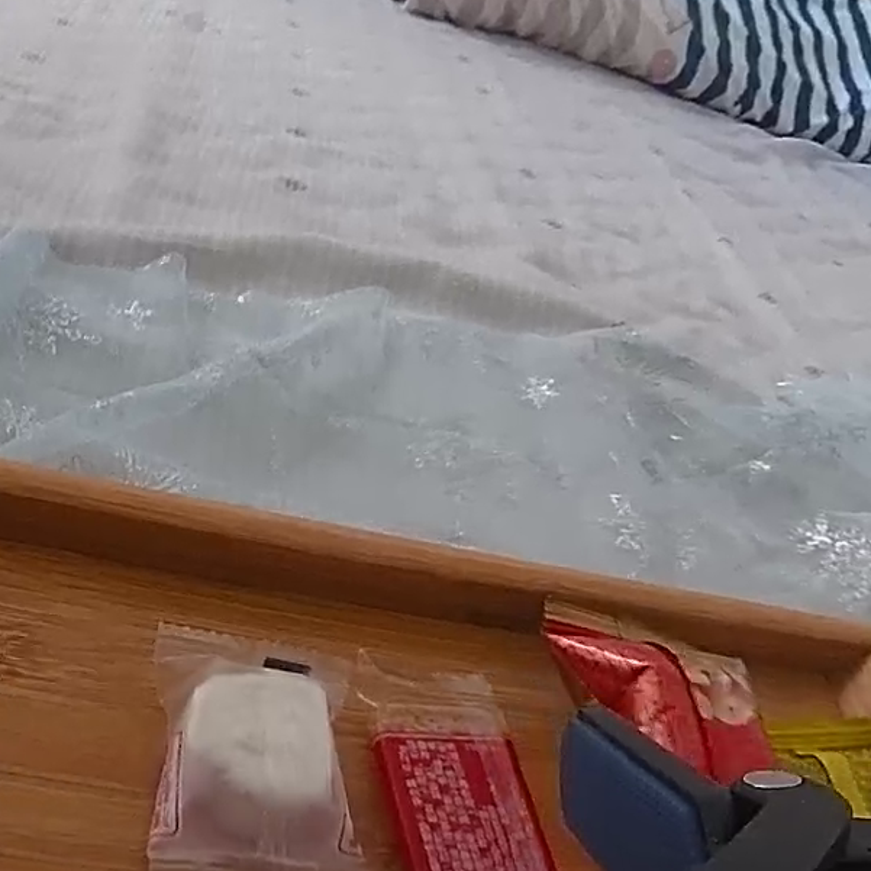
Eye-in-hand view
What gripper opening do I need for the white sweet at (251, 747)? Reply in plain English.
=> Side to side, the width of the white sweet at (251, 747) is about 3.2 cm.
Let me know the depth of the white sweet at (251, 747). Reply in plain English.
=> The distance between the lens and the white sweet at (251, 747) is 21.2 cm.
